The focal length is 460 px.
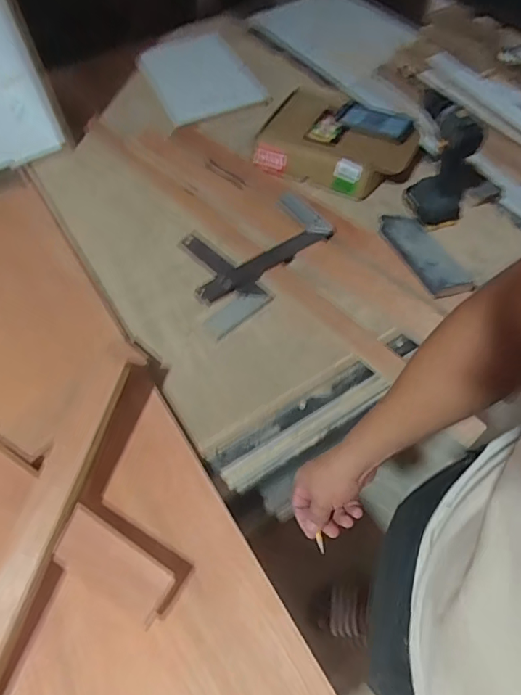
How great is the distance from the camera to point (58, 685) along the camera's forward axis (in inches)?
21.75

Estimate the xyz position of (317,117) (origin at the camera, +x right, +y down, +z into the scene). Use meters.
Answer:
(0.128, -0.517, 1.035)

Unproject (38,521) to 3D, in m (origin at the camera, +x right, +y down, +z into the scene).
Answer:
(-0.295, 0.230, 0.609)

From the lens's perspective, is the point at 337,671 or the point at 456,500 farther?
the point at 337,671

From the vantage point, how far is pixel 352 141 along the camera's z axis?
1002 millimetres

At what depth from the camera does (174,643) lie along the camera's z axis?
0.566 m

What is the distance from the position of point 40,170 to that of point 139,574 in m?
0.986

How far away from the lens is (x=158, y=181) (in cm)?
104.8

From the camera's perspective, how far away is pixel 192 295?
2.889 ft

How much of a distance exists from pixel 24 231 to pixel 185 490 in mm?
678

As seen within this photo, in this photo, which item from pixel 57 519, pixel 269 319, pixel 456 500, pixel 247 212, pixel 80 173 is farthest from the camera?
pixel 80 173

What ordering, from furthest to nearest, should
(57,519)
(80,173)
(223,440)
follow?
(80,173), (223,440), (57,519)

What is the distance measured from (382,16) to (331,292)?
1.217 metres

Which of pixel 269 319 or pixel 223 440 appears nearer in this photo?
pixel 223 440

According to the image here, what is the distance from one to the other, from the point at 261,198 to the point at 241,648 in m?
0.809

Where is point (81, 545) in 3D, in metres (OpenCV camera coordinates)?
(-0.231, 0.255, 0.592)

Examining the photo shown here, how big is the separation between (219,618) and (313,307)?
1.737 feet

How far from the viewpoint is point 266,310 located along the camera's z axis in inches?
33.89

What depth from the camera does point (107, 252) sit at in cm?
95.1

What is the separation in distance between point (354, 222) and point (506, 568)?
0.839m

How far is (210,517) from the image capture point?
2.112 feet

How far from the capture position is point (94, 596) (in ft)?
1.893

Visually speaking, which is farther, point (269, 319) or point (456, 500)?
point (269, 319)
